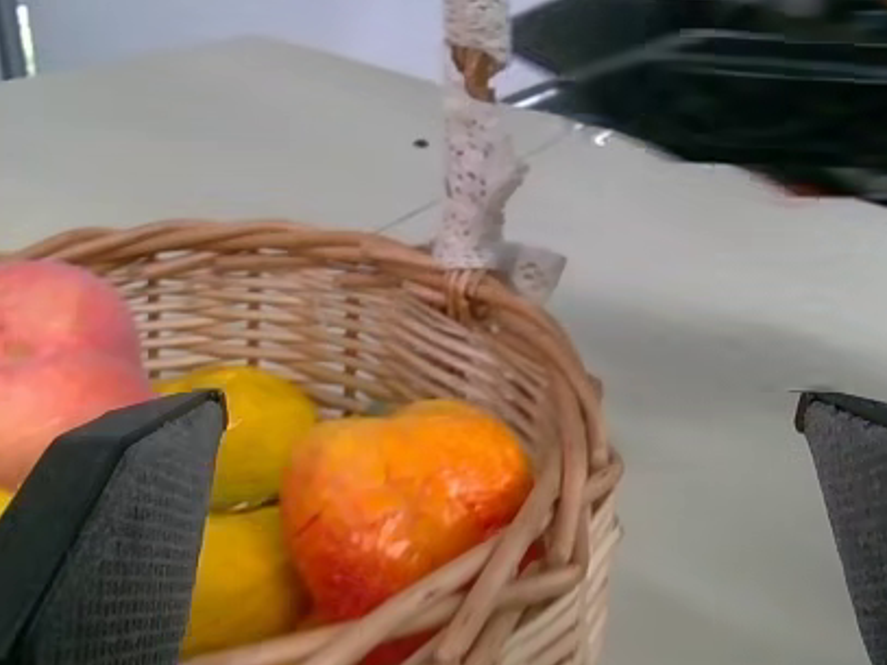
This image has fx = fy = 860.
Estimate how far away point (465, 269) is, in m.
0.249
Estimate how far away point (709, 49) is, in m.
0.182
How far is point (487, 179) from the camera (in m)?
0.237
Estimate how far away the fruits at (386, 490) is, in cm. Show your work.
True span ≈ 5.5 cm
Opposite edges: (288, 552), (499, 421)
Span in the image = sqrt((499 - 288)^2 + (552 - 421)^2) = 248 px
Distance = focal length * true span / span in the image = 860 * 5.5 / 248 = 19.1 cm
